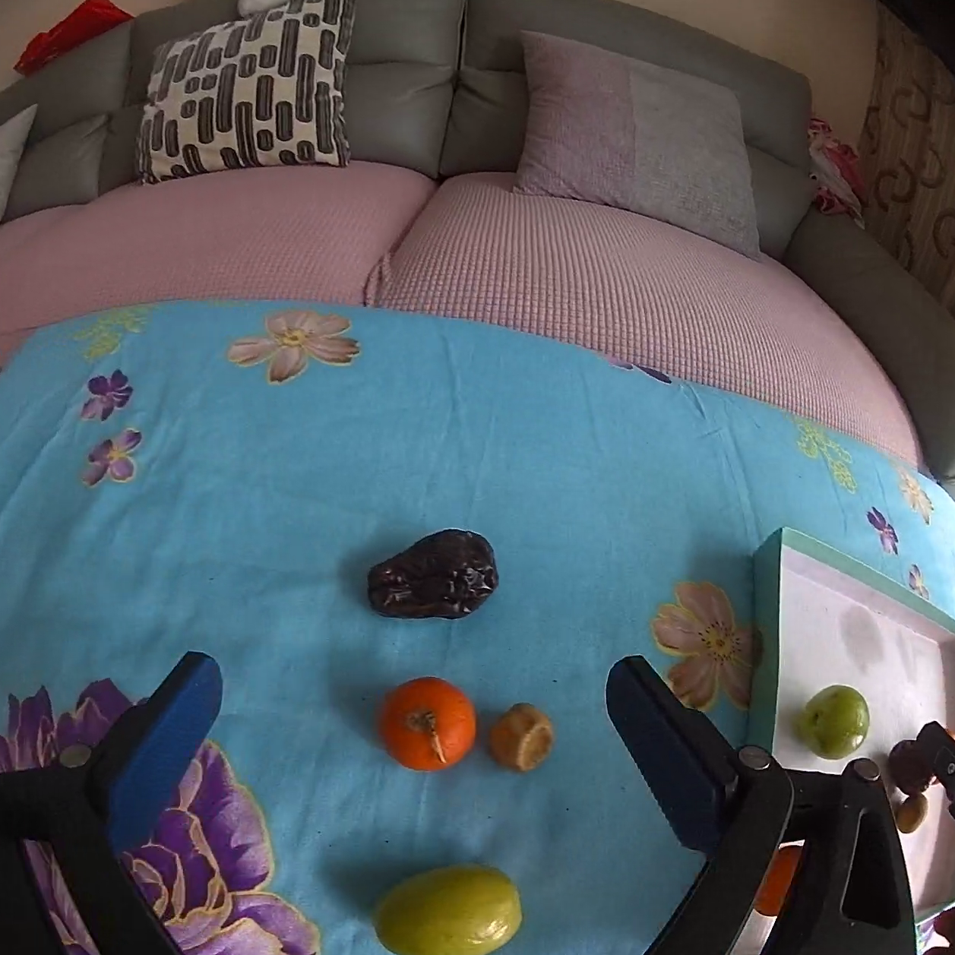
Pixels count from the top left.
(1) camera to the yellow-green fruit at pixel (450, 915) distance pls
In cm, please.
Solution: 11.0 cm
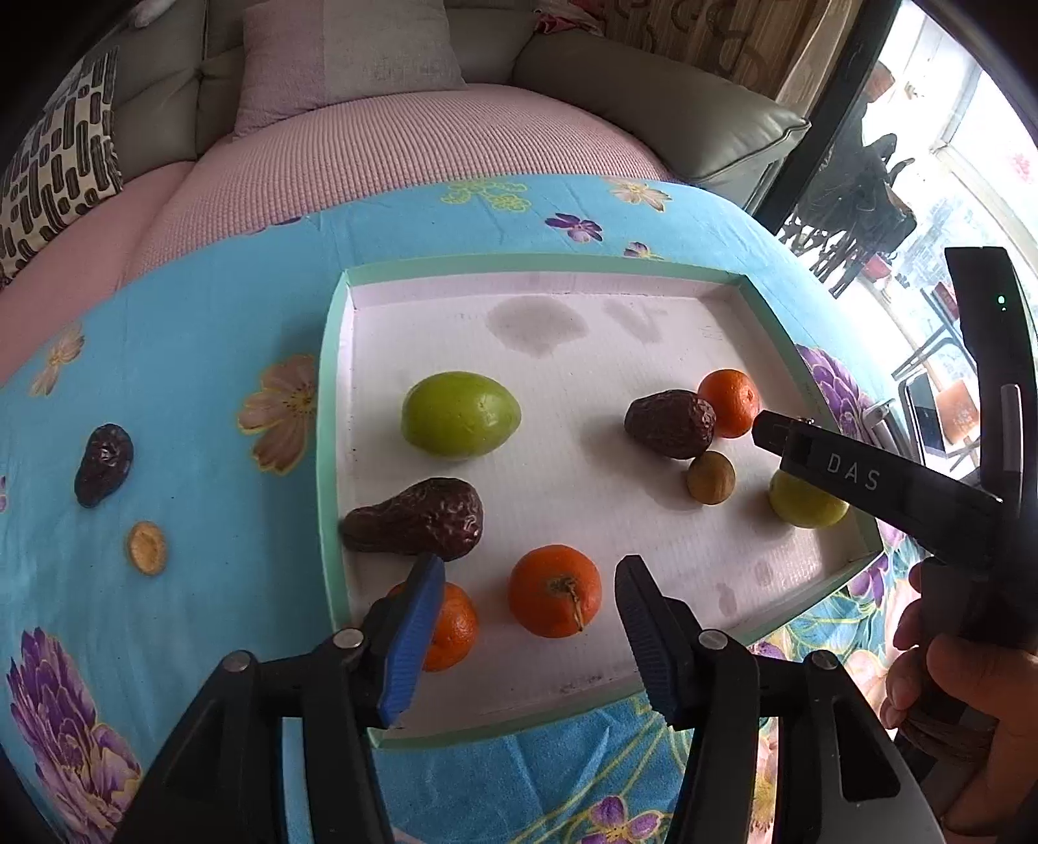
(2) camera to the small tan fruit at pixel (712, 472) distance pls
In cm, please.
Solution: 18.1 cm
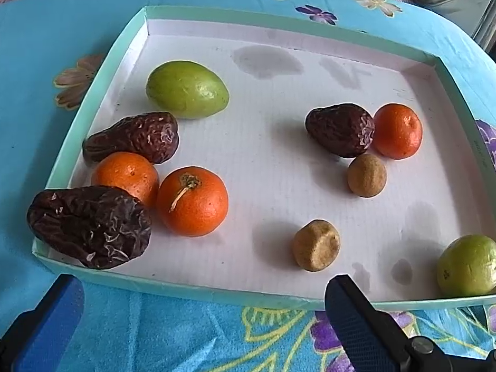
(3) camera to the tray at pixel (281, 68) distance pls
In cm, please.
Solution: 25.3 cm
